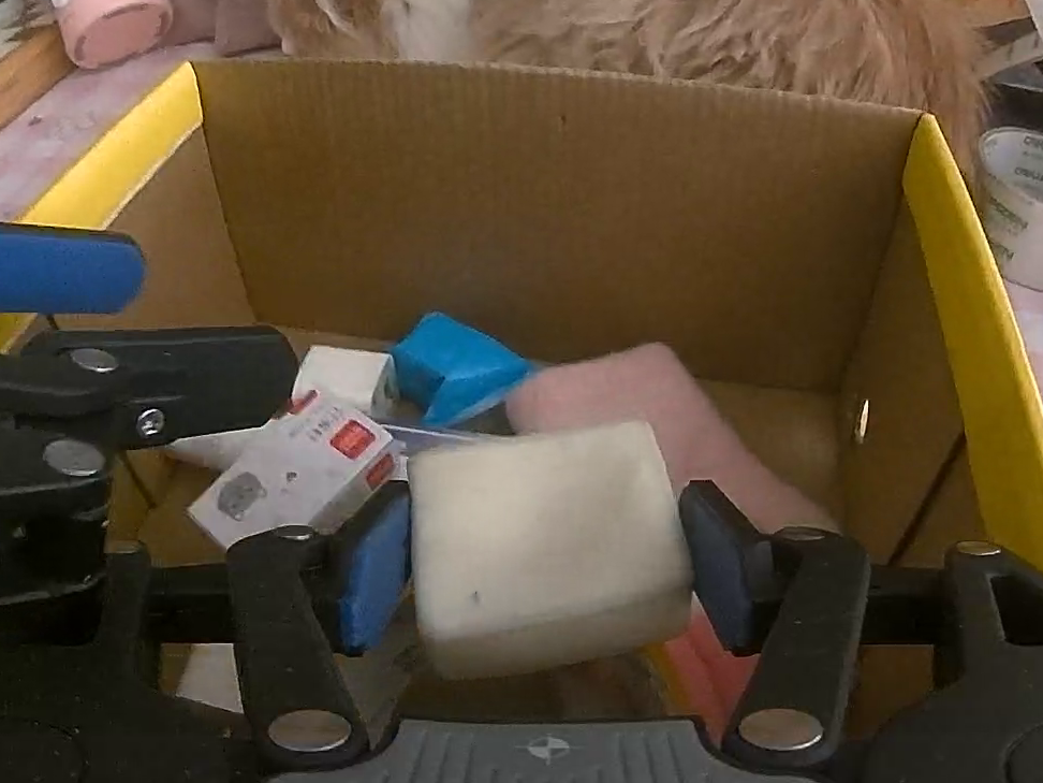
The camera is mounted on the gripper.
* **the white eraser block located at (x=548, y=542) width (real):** 4 centimeters
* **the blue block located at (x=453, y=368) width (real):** 3 centimeters
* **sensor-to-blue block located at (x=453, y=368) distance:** 26 centimeters
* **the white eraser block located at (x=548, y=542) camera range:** 12 centimeters
